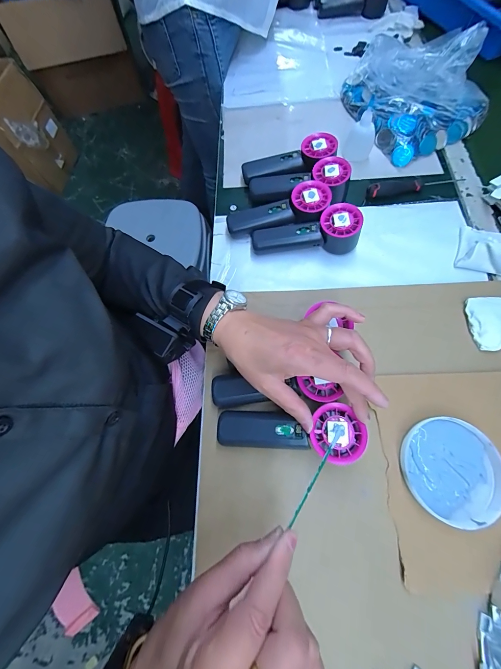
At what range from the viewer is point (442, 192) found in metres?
0.442

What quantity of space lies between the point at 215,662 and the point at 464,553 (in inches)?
10.66

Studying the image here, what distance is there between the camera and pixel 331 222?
0.387m

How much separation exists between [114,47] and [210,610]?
1989mm

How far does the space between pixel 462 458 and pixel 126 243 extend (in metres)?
0.460

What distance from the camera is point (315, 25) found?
618 millimetres

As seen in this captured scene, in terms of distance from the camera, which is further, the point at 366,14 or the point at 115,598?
the point at 115,598

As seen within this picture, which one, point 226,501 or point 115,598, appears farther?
point 115,598

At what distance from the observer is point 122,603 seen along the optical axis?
953mm

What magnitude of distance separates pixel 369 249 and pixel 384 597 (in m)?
0.399

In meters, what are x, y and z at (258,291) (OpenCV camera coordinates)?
(0.013, -0.065, 0.411)

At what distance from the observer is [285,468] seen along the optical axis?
14.10 inches

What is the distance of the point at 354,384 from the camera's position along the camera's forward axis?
0.854 feet

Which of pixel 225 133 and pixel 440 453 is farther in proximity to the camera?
pixel 225 133

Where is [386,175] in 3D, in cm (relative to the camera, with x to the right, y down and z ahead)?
(23.4, -27.3, 45.7)

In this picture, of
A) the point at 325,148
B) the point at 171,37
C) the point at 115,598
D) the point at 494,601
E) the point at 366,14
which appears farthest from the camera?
the point at 115,598

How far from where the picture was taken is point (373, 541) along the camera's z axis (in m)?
0.325

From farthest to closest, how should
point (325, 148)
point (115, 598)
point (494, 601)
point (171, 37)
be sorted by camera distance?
point (115, 598)
point (171, 37)
point (325, 148)
point (494, 601)

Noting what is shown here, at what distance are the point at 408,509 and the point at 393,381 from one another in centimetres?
13.3

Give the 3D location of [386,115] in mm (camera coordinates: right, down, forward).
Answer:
(241, -388, 459)

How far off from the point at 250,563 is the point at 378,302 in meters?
0.320

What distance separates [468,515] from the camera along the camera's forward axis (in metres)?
0.318

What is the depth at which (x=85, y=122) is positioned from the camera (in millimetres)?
1546
